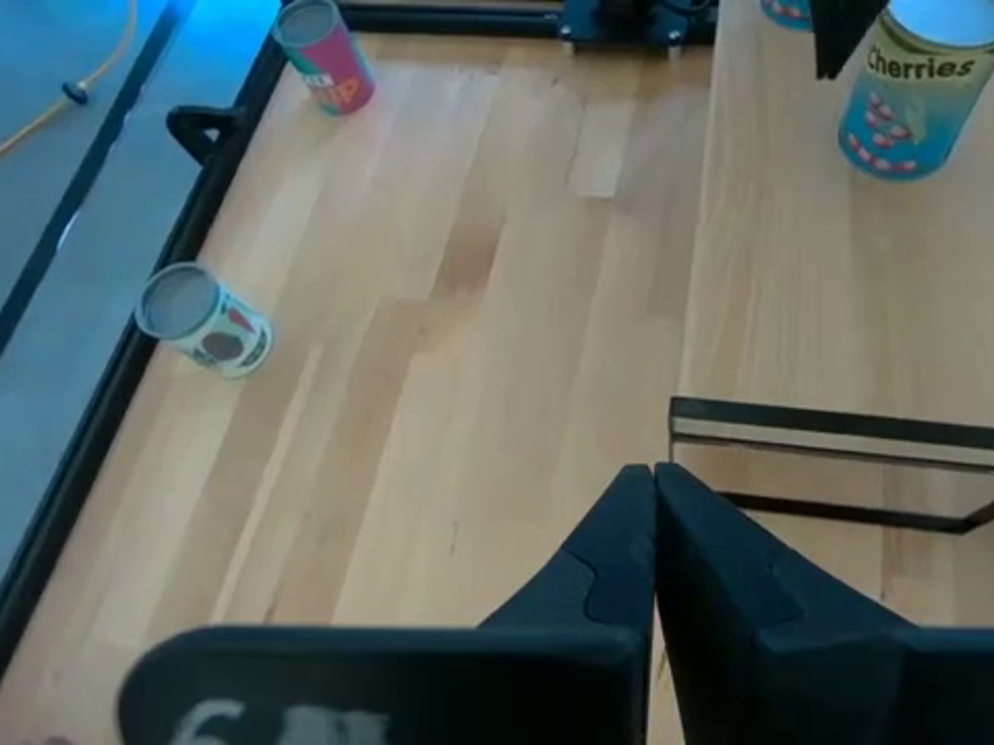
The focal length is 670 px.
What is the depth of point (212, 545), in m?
0.521
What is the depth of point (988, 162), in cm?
40.3
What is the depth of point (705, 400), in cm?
33.1
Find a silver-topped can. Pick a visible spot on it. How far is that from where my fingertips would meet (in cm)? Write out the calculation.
Where the fingertips would meet: pixel (645, 497), depth ≈ 11.0 cm
Silver-topped can: pixel (193, 313), depth ≈ 51.2 cm
Ahead = object depth − fingertip depth = 51.2 − 11.0 = 40.2 cm
Right of the fingertips ≈ -31.0 cm
Down from the fingertips ≈ -7.0 cm
Distance = √(ahead² + right² + down²) = √(40.2² + (-31.0)² + (-7.0)²) = 51.2 cm
